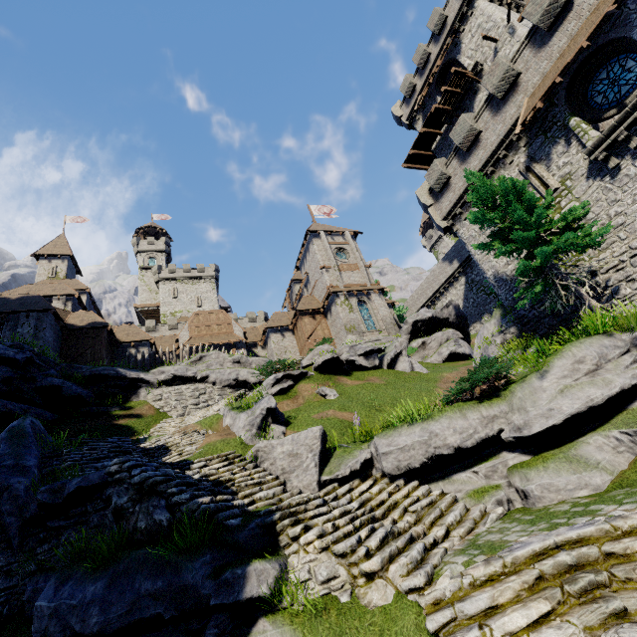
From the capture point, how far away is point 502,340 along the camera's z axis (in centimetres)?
1816

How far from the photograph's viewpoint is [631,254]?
13180mm

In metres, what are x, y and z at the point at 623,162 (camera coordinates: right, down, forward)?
(12.89, -6.58, 13.46)

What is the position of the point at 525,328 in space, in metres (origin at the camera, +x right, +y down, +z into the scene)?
(11.22, 0.57, 17.30)

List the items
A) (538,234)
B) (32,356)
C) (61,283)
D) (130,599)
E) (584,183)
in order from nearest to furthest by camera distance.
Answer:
1. (130,599)
2. (538,234)
3. (584,183)
4. (32,356)
5. (61,283)

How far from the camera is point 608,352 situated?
7.80m

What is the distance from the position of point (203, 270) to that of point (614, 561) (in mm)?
64185

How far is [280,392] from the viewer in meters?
16.8

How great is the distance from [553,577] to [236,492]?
6.89 meters

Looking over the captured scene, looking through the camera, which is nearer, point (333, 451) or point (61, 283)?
point (333, 451)

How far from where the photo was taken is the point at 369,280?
119 ft

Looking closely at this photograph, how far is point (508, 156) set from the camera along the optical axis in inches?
707

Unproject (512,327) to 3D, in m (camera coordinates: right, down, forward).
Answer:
(10.76, 0.53, 17.70)

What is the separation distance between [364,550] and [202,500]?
3.62 metres

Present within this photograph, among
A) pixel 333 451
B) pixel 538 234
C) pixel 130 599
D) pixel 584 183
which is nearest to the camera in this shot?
pixel 130 599

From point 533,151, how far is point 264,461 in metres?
19.8

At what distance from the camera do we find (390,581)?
516 centimetres

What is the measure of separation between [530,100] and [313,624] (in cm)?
2216

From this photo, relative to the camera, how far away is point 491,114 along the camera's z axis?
60.2ft

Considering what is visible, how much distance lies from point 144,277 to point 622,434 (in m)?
68.0

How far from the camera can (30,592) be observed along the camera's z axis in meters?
7.14

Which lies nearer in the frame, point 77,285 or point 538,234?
point 538,234
